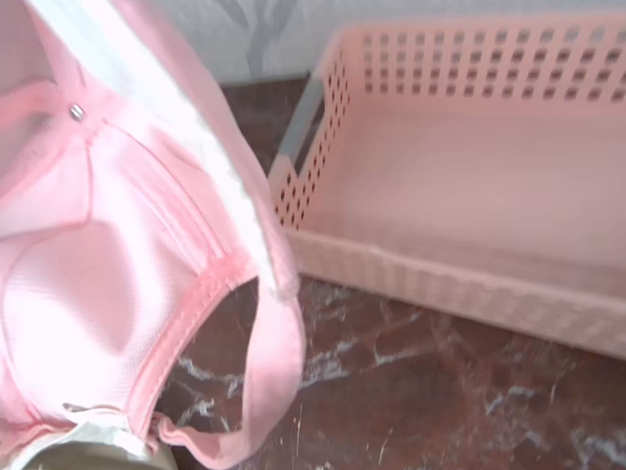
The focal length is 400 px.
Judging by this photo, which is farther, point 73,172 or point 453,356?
point 453,356

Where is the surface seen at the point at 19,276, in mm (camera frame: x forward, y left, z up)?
(135, 114, -14)

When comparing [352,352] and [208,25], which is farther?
[208,25]

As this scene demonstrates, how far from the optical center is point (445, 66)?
396 mm

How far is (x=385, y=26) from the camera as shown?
1.268 ft

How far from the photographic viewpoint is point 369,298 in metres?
0.346

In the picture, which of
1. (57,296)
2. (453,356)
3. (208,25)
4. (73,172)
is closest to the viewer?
(57,296)

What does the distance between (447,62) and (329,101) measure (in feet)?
0.340

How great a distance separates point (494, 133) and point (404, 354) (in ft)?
0.674

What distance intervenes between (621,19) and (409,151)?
0.505 ft

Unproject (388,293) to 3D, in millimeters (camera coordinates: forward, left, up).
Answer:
(333, -57, -46)

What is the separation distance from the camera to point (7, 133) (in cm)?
14.9

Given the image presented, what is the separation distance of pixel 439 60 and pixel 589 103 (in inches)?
4.76

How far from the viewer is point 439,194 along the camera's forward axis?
1.242 feet

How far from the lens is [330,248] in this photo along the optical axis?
0.295 metres

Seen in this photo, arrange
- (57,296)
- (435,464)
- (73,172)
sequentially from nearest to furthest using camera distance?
1. (57,296)
2. (73,172)
3. (435,464)

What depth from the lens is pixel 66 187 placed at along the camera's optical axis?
0.159m

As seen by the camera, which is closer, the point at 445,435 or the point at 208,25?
the point at 445,435

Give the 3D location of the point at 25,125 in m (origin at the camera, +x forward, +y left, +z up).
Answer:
(0.154, 0.121, 0.044)

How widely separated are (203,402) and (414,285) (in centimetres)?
19.4

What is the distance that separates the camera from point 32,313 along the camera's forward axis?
131mm

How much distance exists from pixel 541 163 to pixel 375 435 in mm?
248

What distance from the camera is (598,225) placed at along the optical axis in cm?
34.1
